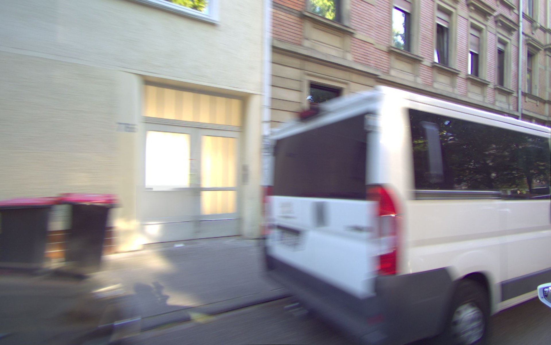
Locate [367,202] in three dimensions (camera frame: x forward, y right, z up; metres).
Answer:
(2.06, 0.66, -0.19)

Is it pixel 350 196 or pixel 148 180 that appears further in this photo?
pixel 148 180

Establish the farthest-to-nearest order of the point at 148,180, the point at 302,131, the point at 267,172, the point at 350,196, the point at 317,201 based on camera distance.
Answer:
the point at 148,180, the point at 267,172, the point at 302,131, the point at 317,201, the point at 350,196

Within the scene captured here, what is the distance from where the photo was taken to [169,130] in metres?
5.75

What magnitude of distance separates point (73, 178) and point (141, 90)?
78.3 inches

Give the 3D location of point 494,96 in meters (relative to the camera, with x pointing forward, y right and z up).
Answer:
(12.03, 9.23, 3.21)

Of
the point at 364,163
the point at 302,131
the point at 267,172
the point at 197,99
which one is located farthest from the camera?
the point at 197,99

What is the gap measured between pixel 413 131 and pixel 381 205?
541 millimetres

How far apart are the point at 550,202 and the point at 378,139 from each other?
256cm

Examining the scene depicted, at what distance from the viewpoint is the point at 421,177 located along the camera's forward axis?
6.78ft

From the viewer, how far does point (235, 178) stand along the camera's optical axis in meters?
6.47

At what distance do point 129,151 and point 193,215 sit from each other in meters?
1.79

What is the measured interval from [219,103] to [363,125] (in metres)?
6.22

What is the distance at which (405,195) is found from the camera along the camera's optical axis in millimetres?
1988

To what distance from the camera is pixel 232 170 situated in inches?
281

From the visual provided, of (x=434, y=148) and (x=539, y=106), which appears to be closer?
(x=434, y=148)

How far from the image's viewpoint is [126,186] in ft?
16.3

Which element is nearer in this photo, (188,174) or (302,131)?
(302,131)

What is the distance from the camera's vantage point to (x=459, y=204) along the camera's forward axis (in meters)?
2.29

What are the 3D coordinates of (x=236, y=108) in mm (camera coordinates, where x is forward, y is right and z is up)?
(6940, -1024, 1553)

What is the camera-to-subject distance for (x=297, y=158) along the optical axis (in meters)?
2.89

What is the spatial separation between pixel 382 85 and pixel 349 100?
1.04 feet

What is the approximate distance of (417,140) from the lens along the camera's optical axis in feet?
6.80
